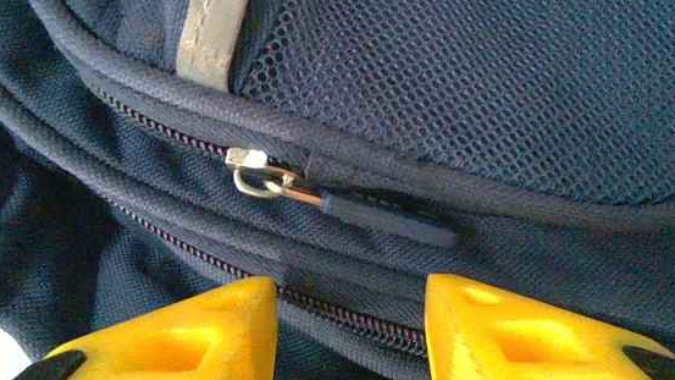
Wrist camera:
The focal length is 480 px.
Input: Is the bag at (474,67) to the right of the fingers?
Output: yes
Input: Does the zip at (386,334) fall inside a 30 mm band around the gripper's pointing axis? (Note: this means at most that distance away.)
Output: yes
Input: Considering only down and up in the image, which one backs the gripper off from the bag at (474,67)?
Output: down
